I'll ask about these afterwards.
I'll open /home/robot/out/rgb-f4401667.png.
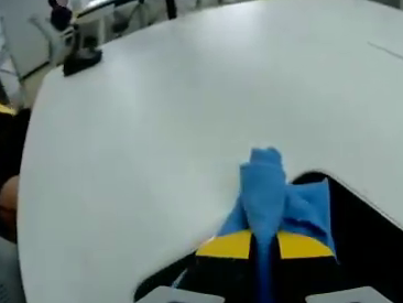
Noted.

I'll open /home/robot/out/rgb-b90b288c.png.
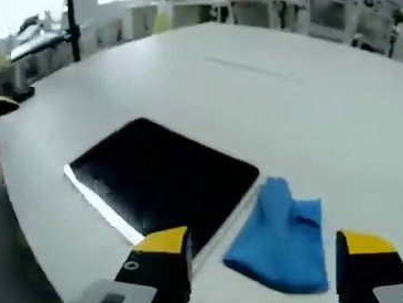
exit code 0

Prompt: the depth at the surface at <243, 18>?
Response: 193.7 cm

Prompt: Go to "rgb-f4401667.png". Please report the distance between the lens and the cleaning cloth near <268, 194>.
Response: 11.9 cm

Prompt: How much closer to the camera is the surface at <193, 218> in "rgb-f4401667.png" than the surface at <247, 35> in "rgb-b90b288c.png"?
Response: 74.1 cm

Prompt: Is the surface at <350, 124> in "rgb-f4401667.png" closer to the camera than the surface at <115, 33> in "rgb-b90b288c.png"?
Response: yes

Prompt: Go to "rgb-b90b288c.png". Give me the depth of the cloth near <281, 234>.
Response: 18.5 cm

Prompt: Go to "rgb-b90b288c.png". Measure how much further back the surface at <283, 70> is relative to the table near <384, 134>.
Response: 24.0 cm

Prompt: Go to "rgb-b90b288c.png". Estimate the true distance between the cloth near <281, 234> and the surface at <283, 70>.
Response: 48.8 cm

